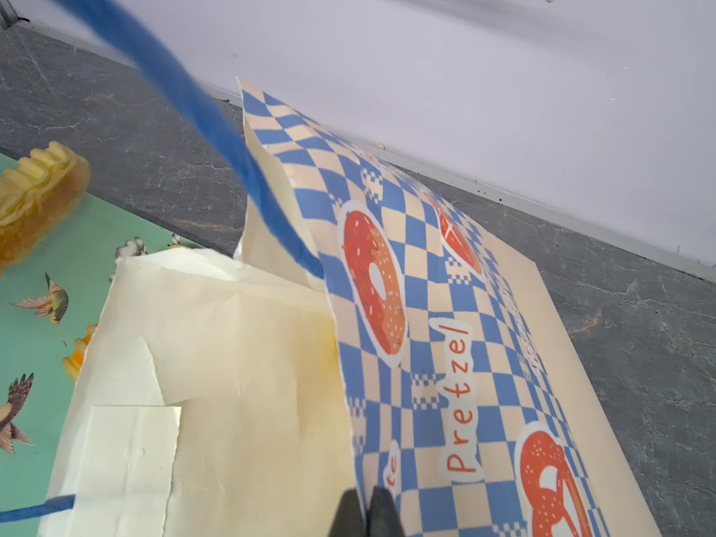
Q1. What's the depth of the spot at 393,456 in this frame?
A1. The camera is separated from the spot at 393,456 by 0.11m.

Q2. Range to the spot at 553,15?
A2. The depth of the spot at 553,15 is 0.39m.

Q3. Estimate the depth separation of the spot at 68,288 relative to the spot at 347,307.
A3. Seen from the camera, the spot at 68,288 lies further off than the spot at 347,307 by about 0.29m.

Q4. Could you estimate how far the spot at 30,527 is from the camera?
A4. The spot at 30,527 sits 0.30m from the camera.

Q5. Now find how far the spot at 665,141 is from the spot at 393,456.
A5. distance from the spot at 393,456 to the spot at 665,141 is roughly 0.48m

